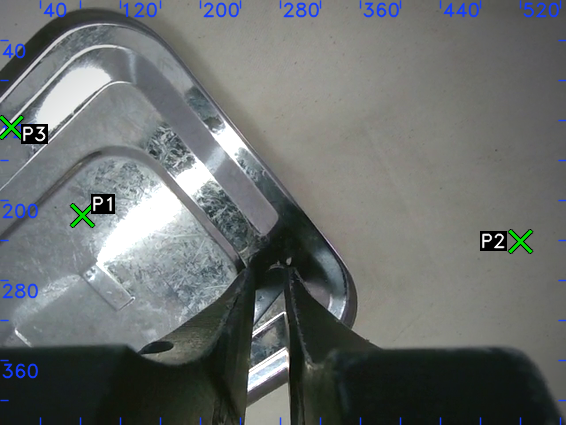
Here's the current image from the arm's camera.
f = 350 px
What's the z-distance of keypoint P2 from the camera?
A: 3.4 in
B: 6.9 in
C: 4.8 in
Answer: C
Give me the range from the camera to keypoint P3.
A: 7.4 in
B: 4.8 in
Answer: B
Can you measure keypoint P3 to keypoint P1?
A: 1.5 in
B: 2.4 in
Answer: A
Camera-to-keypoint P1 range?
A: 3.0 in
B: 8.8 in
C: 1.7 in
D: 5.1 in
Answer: D
